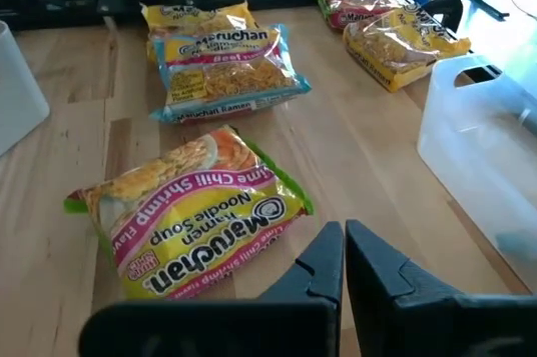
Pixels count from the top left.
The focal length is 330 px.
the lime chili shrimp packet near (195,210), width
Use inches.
I'd put it at 4.9 in.

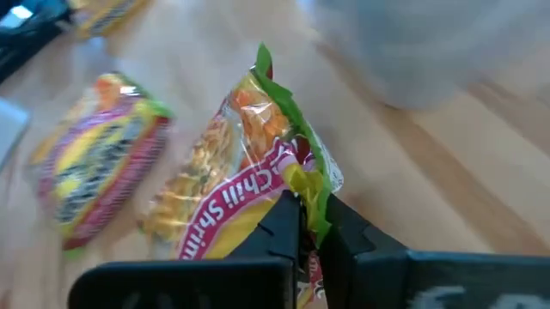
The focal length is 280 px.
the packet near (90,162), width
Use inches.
I'd put it at 4.7 in.

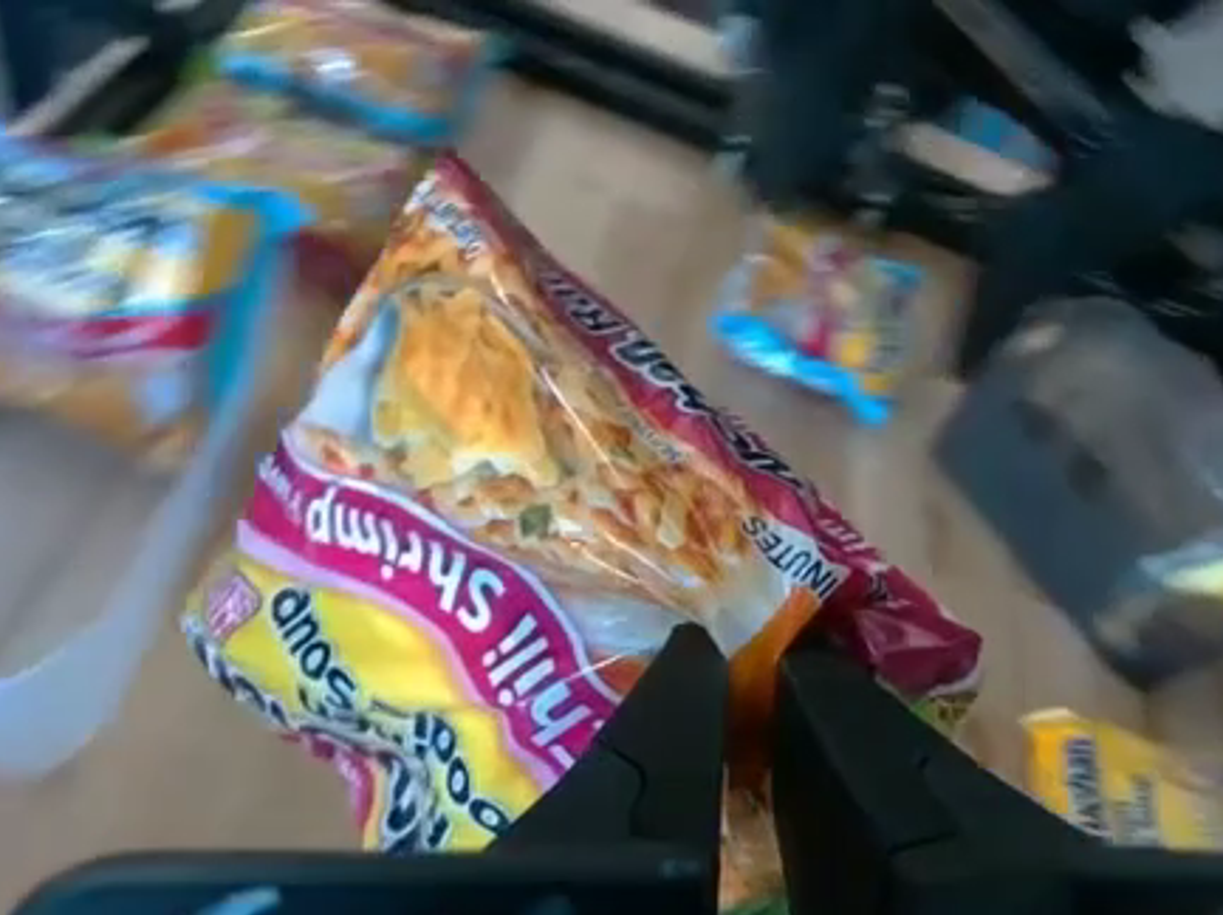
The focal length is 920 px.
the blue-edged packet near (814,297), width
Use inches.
I'd put it at 4.4 in.

